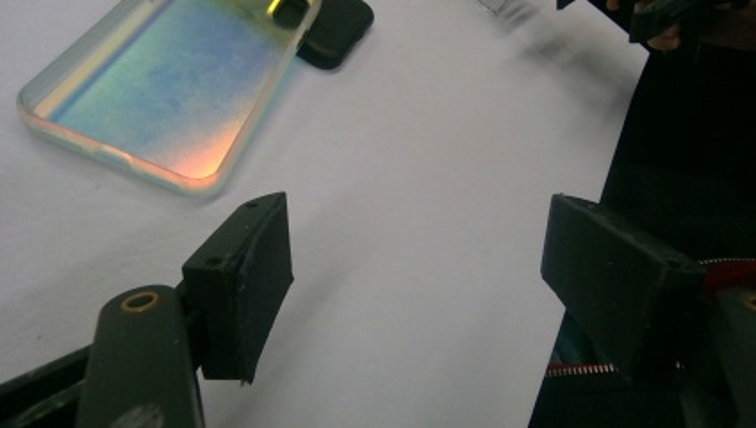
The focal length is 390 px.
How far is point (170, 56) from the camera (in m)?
0.182
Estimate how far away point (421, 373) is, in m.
0.153
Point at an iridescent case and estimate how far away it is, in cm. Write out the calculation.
Position in the image: (168, 91)
Opposite edges: (99, 23), (263, 112)
Apparent size = sqrt((263 - 99)^2 + (112 - 23)^2) = 187 px
Actual size: about 8.2 cm
Distance = focal length * actual size / apparent size = 390 * 8.2 / 187 = 17.1 cm
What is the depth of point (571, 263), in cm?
9.1
